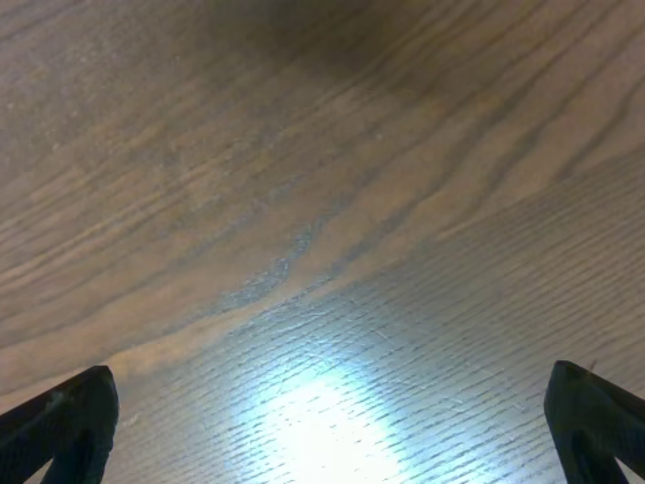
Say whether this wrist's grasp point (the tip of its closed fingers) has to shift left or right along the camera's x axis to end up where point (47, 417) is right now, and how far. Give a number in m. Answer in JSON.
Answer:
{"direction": "left", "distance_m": 0.048}

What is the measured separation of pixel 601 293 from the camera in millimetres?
219

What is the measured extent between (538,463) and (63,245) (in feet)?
0.92

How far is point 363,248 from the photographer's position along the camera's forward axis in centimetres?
22.5

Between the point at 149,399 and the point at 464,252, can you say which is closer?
the point at 464,252

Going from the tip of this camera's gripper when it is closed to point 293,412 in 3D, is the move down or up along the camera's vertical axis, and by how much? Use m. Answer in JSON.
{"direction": "down", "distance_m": 0.058}

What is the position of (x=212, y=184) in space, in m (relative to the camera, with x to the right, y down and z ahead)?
(-0.057, -0.030, 0.227)

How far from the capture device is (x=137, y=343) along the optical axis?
24.0cm

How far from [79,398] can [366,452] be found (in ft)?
0.62

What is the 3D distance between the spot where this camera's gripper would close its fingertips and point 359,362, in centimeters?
14.1

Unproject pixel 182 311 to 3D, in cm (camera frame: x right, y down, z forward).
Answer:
(-7.5, 3.7, 23.6)

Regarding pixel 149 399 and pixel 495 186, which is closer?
pixel 495 186

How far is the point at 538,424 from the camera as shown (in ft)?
0.75

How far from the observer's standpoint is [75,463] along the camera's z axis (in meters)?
0.08

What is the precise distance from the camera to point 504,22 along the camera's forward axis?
0.21m

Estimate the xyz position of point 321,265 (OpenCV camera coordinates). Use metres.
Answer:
(0.000, 0.012, 0.227)

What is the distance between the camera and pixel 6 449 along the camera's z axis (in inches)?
2.59

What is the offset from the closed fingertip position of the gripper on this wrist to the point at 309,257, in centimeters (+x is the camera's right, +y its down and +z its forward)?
(-0.8, -2.6, 13.2)

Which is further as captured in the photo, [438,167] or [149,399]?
[149,399]

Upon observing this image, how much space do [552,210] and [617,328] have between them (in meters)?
0.07

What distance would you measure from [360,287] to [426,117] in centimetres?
9.2

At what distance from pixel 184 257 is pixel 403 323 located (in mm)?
121

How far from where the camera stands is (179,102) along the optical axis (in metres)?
0.22

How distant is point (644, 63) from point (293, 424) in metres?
0.25

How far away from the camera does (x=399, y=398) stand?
0.763 ft
